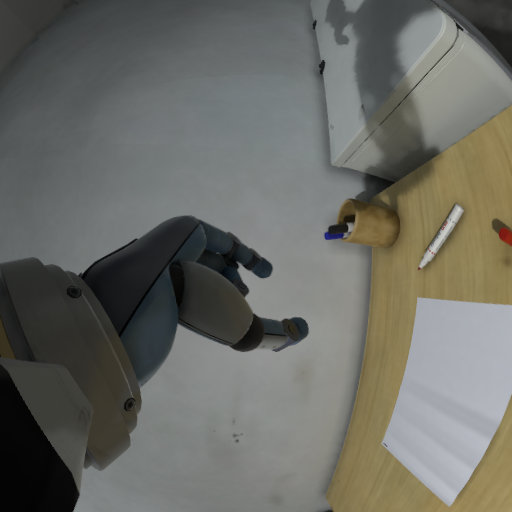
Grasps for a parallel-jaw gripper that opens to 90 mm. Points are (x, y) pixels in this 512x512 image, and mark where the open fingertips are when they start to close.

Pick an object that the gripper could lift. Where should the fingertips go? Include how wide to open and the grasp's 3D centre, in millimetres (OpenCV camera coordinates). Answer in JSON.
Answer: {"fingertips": [[433, 233], [449, 250]], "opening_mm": 46, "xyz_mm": [286, -22, 276]}

